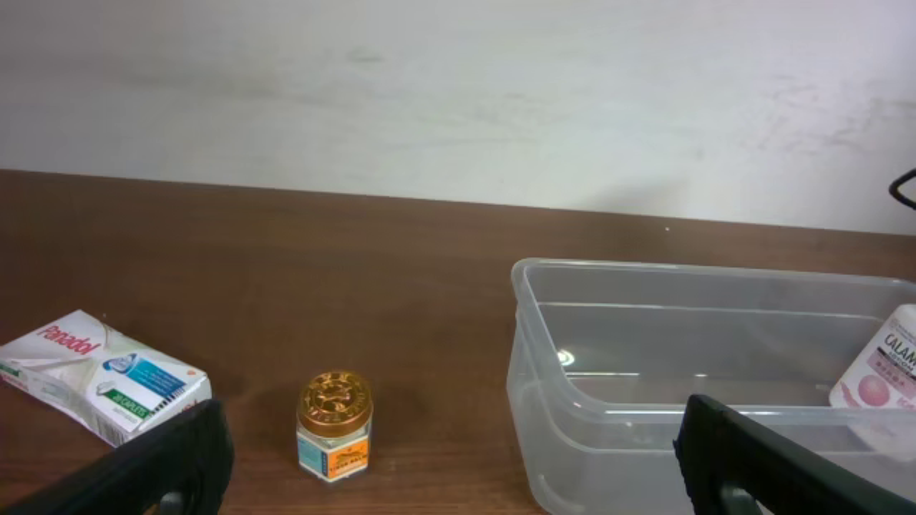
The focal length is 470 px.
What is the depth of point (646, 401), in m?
0.346
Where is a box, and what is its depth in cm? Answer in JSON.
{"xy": [119, 386], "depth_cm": 25.6}
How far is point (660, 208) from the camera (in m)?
0.670
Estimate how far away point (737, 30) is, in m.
0.564
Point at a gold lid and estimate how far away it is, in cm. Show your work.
Position in the image: (335, 402)
Edges: (299, 404), (371, 404)
Size in the image = 371 - 299 = 72 px
True size ≈ 3.7 cm
Depth = focal length × true size / size in the image = 470 × 3.7 / 72 = 24.2 cm
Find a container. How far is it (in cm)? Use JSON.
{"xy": [640, 335], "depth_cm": 34.8}
